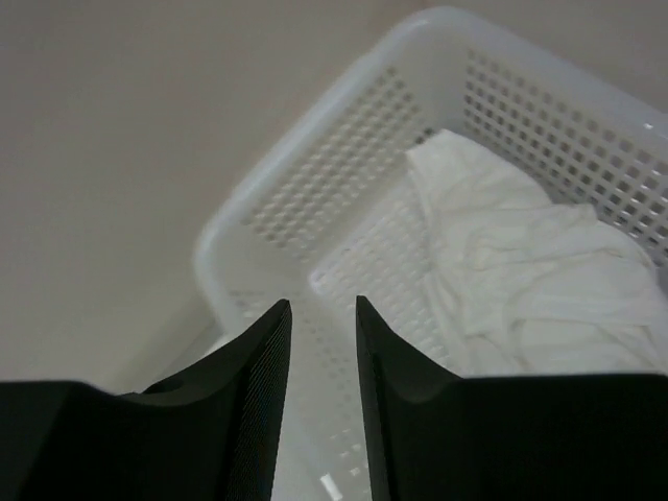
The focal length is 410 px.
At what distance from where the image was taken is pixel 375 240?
364mm

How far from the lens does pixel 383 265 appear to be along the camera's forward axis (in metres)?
0.355

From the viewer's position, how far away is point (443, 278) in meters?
0.328

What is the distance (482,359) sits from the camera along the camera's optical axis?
0.303 meters

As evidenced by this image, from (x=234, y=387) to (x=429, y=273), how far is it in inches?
10.94

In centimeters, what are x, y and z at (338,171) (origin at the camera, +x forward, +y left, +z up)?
(32.3, -0.2, 6.5)

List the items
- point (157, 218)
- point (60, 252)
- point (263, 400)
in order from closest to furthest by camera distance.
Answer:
point (263, 400) < point (60, 252) < point (157, 218)

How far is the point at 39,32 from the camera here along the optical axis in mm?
176

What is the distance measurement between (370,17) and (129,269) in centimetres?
24.8

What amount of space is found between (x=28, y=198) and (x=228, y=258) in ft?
0.421

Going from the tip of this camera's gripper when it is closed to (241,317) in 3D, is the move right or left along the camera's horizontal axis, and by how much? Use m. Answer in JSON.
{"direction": "left", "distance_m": 0.062}

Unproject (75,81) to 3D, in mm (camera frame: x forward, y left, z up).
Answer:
(197, 126, 84)

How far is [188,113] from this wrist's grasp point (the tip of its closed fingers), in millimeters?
164

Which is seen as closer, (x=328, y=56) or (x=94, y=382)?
(x=328, y=56)

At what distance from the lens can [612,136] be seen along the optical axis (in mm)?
225

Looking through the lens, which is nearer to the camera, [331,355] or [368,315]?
[368,315]

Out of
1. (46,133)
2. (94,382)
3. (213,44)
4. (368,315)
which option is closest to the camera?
(368,315)

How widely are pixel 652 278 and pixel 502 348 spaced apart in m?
0.104

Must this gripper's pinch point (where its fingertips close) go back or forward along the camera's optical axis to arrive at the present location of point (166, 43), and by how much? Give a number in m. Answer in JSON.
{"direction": "forward", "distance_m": 0.060}

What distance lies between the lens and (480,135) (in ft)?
1.100

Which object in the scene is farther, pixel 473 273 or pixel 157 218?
pixel 473 273

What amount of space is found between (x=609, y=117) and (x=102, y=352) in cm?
40.4

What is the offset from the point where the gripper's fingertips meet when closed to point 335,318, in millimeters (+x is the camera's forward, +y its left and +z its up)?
(211, -5, -37)

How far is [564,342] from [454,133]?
18.4 cm

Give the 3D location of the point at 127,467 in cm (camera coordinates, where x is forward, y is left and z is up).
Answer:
(4.1, 2.1, -2.2)

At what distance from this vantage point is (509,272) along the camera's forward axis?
293 millimetres

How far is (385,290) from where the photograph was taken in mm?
349
